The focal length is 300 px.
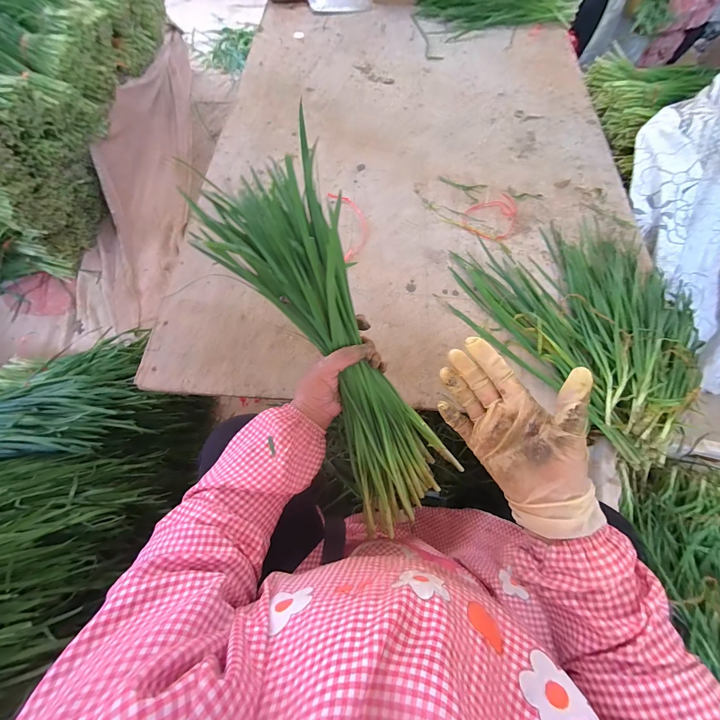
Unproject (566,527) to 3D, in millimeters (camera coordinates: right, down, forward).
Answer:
(167, 136, 246)

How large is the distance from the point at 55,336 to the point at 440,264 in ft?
3.495

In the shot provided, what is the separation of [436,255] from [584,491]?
462mm

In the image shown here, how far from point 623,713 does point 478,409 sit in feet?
0.755

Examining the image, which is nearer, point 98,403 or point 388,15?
point 98,403

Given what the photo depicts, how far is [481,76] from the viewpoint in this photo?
0.813 metres

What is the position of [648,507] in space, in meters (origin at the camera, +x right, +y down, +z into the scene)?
(0.489, 0.249, 0.515)

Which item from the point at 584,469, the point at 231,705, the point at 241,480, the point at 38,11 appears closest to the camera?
the point at 231,705

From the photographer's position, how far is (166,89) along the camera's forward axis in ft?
3.659

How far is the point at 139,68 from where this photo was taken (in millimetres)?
1017

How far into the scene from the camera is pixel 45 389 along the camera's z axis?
59.6 centimetres

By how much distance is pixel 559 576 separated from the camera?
0.249 meters

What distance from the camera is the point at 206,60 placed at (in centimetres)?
136.5

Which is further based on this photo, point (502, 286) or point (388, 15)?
point (388, 15)

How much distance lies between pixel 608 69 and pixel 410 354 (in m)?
0.963

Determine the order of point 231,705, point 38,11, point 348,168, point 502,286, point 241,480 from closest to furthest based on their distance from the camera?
point 231,705 < point 241,480 < point 502,286 < point 348,168 < point 38,11

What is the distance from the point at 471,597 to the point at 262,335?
0.426 m

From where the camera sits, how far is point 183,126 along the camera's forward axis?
1.177 m

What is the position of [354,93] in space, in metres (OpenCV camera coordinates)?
(-0.013, -0.660, 0.753)

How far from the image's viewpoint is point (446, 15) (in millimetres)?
893

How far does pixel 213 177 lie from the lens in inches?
24.17

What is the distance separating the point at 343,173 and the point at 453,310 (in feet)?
1.267
